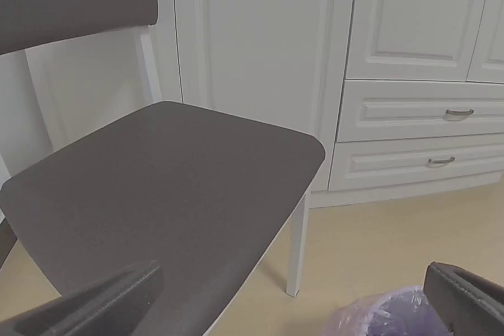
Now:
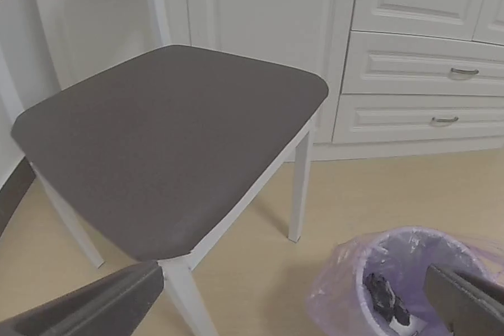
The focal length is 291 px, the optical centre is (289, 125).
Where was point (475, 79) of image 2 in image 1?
[470, 119]
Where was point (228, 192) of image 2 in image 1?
[226, 285]
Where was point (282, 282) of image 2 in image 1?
out of view
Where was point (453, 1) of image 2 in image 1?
[446, 44]
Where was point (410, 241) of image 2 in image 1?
[412, 300]
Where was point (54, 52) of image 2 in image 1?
[43, 102]
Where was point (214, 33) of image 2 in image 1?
[206, 85]
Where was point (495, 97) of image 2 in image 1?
[490, 134]
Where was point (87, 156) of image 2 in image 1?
[77, 239]
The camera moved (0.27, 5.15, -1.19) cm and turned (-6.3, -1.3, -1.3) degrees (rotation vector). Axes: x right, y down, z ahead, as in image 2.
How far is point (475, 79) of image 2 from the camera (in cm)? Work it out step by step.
Match in image 1: (470, 119)
Lens distortion: too large to triangulate
Depth ≈ 84.7 cm
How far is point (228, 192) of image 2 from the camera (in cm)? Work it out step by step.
Match in image 1: (226, 285)
Lens distortion: too large to triangulate
Depth ≈ 26.3 cm
